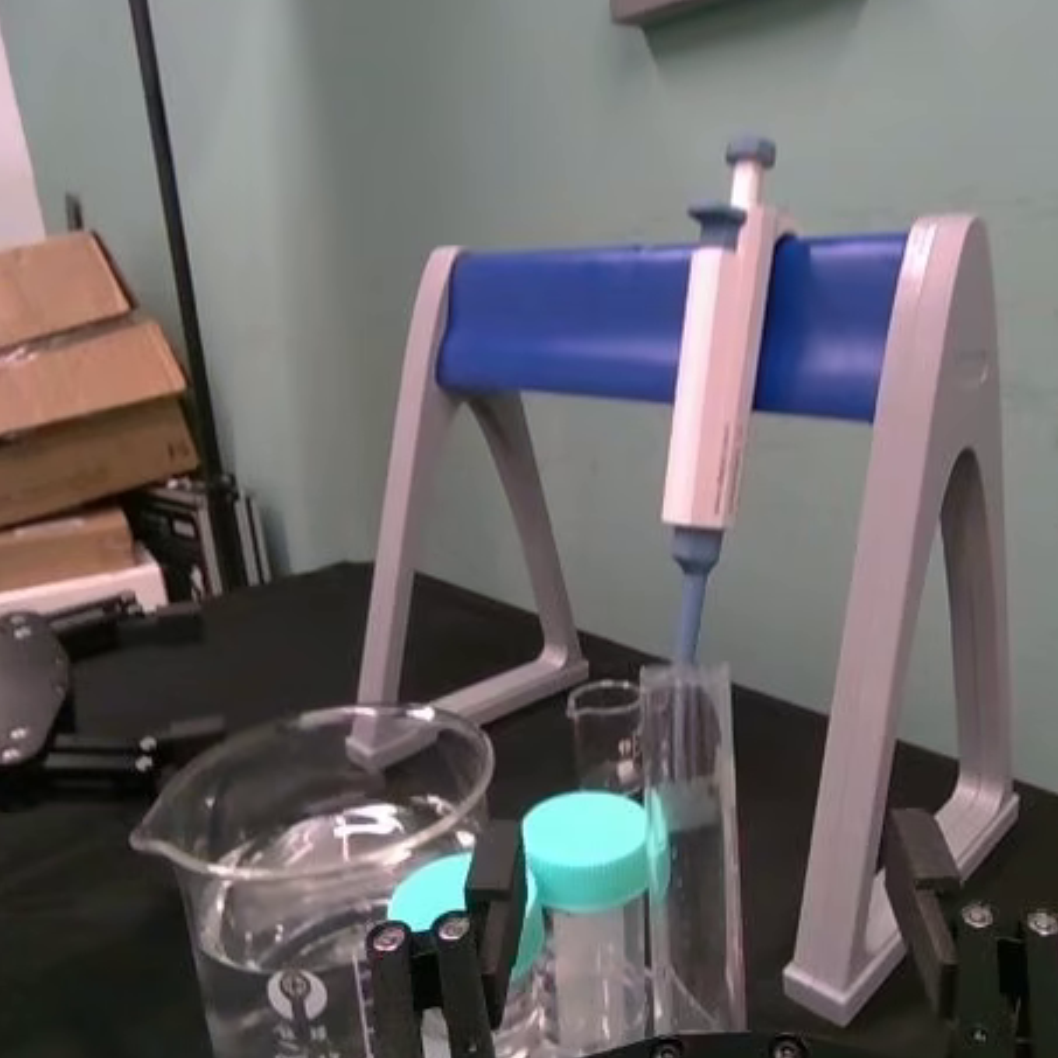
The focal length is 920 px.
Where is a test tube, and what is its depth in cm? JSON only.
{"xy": [683, 699], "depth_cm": 17.3}
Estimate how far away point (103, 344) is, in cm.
164.4
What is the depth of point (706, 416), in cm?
33.6
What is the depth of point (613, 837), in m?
0.223
